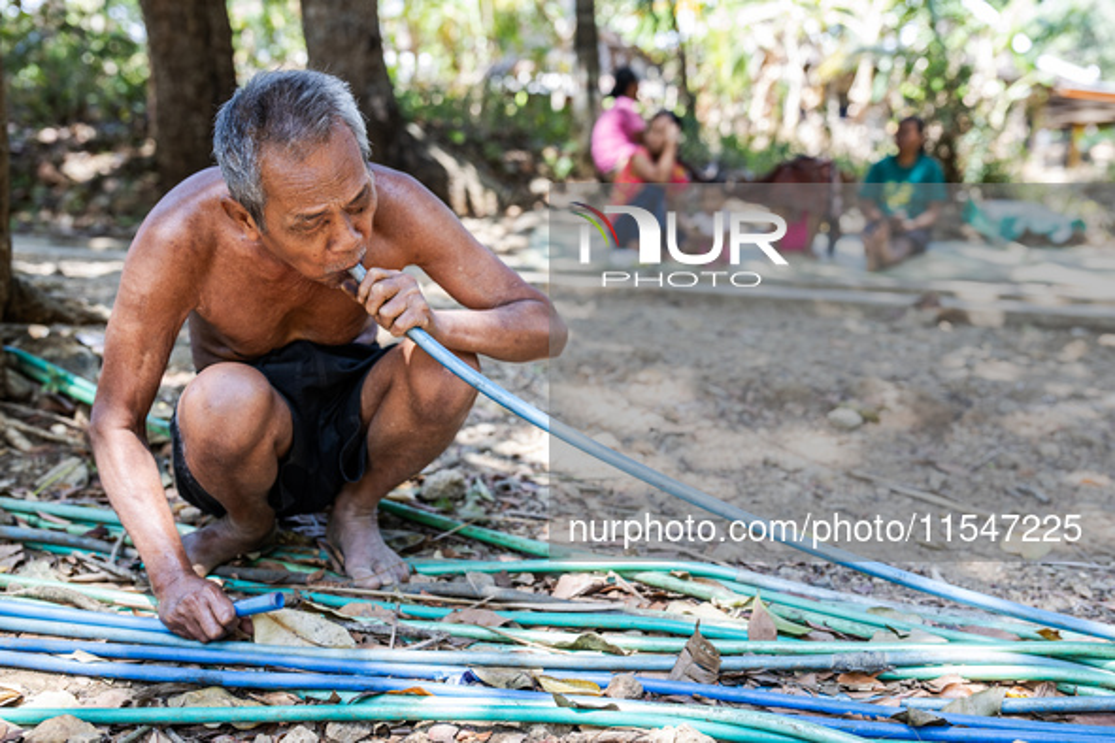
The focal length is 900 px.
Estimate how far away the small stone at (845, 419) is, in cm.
340.4
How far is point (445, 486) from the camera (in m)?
2.67
